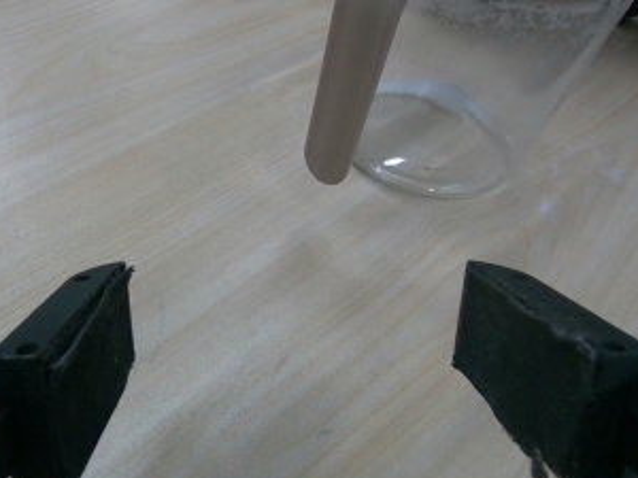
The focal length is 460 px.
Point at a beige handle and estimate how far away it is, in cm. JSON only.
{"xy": [371, 43], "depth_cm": 11.6}
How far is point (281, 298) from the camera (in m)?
0.15
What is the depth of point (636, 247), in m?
0.17
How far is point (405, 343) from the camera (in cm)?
14.5
